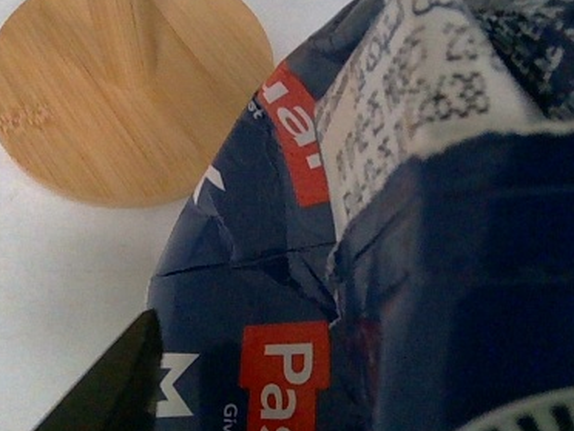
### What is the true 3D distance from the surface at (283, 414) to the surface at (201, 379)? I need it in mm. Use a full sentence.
The surface at (283, 414) and the surface at (201, 379) sit about 16 millimetres from each other.

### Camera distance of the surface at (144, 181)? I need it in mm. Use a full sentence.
The surface at (144, 181) sits 242 millimetres from the camera.

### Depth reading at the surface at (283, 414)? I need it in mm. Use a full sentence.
From where the picture was taken, the surface at (283, 414) is about 92 millimetres away.

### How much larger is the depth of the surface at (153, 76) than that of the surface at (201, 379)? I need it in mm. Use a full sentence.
Relative to the surface at (201, 379), the surface at (153, 76) is further back by 158 millimetres.

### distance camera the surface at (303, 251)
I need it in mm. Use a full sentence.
The surface at (303, 251) lies at roughly 93 millimetres from the camera.

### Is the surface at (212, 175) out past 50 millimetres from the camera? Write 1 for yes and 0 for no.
1

